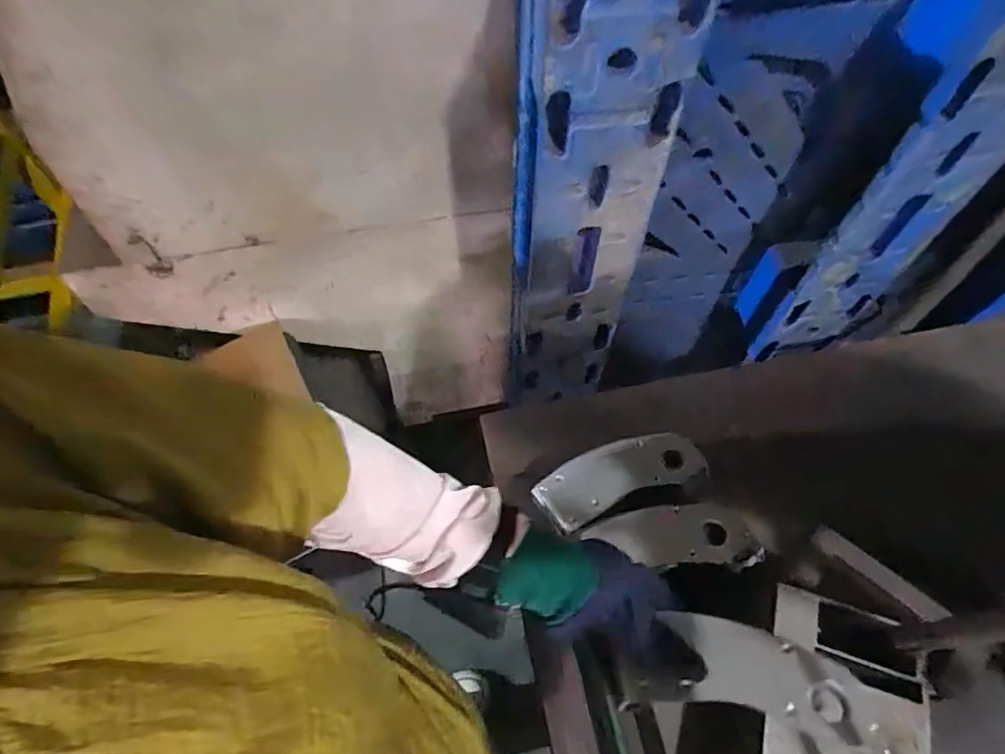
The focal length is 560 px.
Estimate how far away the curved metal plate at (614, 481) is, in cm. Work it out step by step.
Edge pixels: (539, 509), (693, 443)
True span ≈ 17.9 cm
Span in pixels = sqrt((693 - 539)^2 + (509 - 443)^2) = 168 px
Depth = focal length * true span / span in pixels = 560 * 17.9 / 168 = 59.7 cm
